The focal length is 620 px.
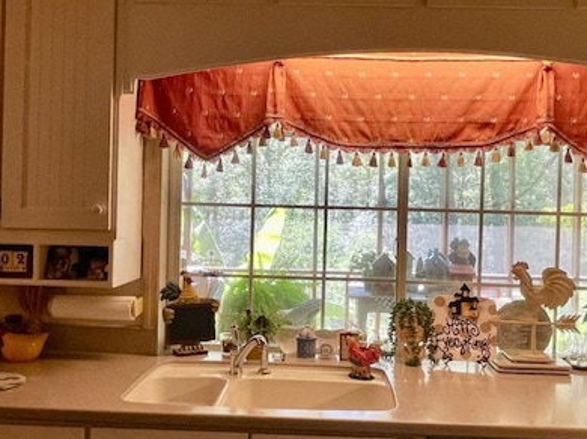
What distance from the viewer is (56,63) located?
2.04m

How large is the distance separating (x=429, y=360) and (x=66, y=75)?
164 cm

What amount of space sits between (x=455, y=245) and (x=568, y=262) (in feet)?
1.50

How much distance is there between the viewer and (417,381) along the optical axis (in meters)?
2.16

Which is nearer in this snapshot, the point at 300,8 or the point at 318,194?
the point at 300,8

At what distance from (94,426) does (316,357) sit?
2.97 ft

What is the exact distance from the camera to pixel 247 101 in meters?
2.39

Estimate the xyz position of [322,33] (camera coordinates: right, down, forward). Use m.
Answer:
(0.09, -0.60, 1.98)

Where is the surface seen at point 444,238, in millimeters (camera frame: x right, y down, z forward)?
(617, 76, 2523)

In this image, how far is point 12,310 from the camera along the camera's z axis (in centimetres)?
245

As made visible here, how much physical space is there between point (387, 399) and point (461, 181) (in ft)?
3.07

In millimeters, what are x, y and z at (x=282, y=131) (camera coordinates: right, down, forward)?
(-42, -339, 2392)

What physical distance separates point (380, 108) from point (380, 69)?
156 mm

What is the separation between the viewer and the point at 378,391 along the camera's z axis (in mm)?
2165

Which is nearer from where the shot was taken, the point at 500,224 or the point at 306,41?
the point at 306,41

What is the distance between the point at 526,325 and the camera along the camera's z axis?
7.72 ft

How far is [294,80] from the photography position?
94.0 inches

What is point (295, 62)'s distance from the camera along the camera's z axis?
2390 millimetres

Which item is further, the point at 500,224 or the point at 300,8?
the point at 500,224

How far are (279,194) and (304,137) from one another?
29 centimetres

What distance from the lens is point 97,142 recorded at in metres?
2.04
